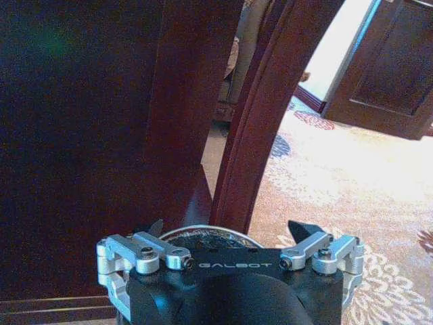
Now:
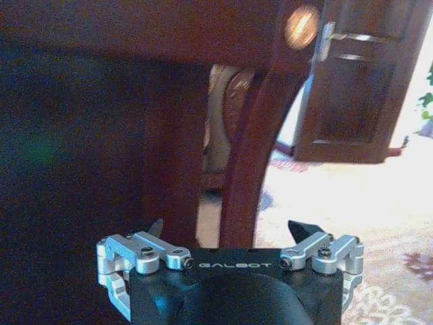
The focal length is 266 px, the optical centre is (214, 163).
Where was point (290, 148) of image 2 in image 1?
[321, 103]
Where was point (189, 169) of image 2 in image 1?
[207, 82]
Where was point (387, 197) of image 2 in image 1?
[414, 174]
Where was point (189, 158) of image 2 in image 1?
[209, 67]
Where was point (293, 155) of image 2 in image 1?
[322, 111]
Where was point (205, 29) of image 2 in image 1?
out of view
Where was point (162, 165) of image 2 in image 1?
[176, 69]
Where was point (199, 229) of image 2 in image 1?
[204, 162]
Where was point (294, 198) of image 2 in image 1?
[314, 153]
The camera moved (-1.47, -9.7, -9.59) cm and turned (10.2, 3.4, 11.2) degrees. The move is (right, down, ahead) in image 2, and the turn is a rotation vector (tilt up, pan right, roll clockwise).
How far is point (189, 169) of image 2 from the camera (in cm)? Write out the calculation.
Same point in image 1: (207, 82)
Lens distortion: small
With the camera's turn undone = (207, 82) rotated by (-10.2, -3.4, -11.2) degrees = (181, 135)
Shift in y = 135 − 169 = -34 px
Pixels from centre = 135 − 163 = -28 px
Depth = (focal length × move down − pixels from centre × move ahead) ÷ shift = (266 × (-9.7) − (-28) × (-9.59)) ÷ (-34) = (-2580.2 − 268.52) ÷ (-34) = -2848.72 ÷ (-34) = 83.8 cm
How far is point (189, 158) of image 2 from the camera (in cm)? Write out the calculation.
Same point in image 1: (209, 67)
Lens distortion: small
With the camera's turn undone = (209, 67) rotated by (-10.2, -3.4, -11.2) degrees = (180, 121)
Shift in y = 121 − 158 = -37 px
Pixels from centre = 121 − 163 = -42 px
Depth = (focal length × move down − pixels from centre × move ahead) ÷ shift = (266 × (-9.7) − (-42) × (-9.59)) ÷ (-37) = (-2580.2 − 402.78) ÷ (-37) = -2982.98 ÷ (-37) = 80.6 cm
